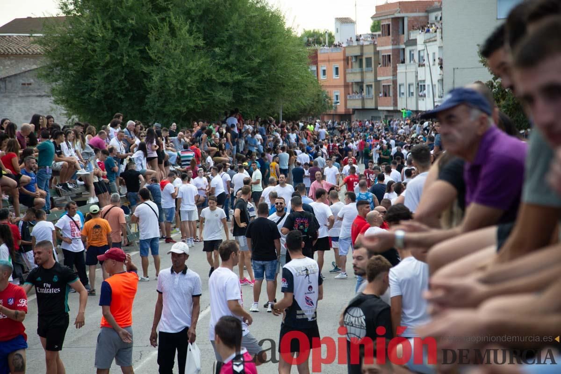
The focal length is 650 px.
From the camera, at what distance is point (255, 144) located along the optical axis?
31312mm

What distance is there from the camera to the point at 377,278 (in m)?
6.09

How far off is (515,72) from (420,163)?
532 centimetres

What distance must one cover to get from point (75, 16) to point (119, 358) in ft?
86.9

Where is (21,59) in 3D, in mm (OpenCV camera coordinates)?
(-17233, -8469, 43031)

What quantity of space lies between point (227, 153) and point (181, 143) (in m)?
3.97

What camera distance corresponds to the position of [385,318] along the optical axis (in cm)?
585

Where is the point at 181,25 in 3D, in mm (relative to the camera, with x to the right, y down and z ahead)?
(-4649, -7595, 30438)

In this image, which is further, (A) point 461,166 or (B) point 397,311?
(B) point 397,311

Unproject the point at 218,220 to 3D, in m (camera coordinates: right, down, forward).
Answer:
(-1.39, 0.75, 14.46)

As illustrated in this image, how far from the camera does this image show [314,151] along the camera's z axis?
3272 cm

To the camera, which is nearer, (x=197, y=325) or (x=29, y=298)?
(x=197, y=325)

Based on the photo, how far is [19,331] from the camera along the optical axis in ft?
27.6

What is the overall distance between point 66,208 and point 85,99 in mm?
19538

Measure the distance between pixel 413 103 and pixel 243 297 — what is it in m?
58.5

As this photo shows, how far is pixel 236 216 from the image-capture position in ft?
47.6

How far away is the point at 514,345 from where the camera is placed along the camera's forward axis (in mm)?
2330

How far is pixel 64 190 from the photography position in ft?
59.2

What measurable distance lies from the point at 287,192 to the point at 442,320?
15.2 meters

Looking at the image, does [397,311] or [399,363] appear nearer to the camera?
[399,363]

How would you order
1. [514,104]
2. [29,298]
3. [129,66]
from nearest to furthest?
1. [29,298]
2. [514,104]
3. [129,66]

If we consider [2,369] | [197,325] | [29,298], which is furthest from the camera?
[29,298]

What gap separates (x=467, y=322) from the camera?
191cm
